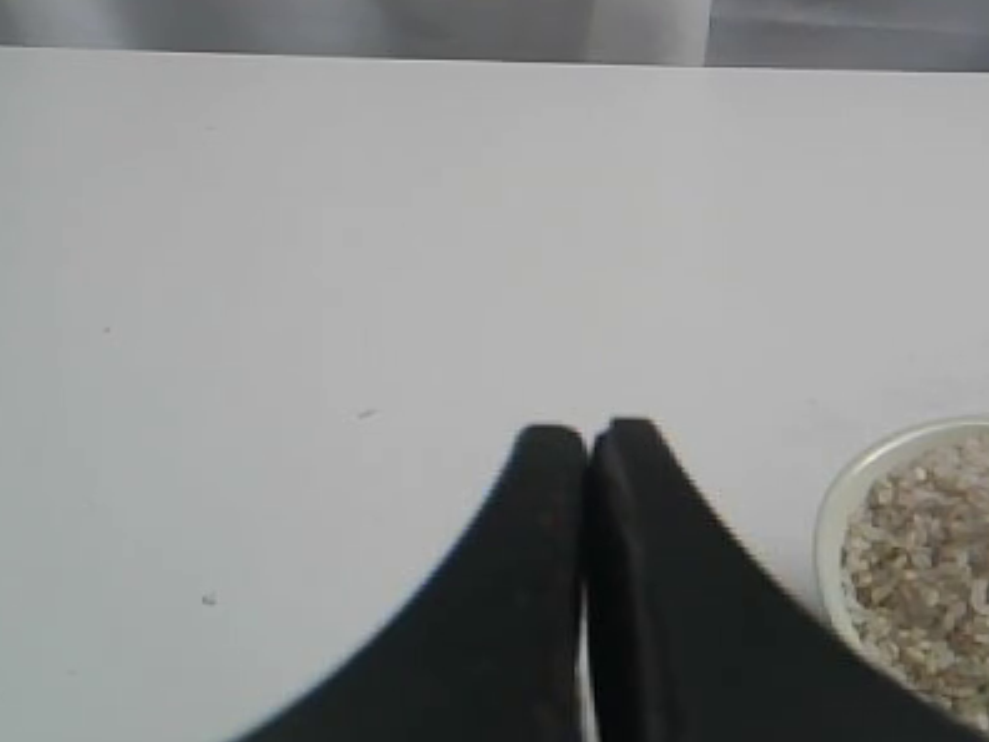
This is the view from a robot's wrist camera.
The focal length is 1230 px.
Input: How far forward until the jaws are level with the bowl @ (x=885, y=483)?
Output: The bowl @ (x=885, y=483) is 183mm ahead.
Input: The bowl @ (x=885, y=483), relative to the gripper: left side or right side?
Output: For the bowl @ (x=885, y=483), it's right.
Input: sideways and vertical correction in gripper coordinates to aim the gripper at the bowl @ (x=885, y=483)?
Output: Shift 80mm right and 106mm down.
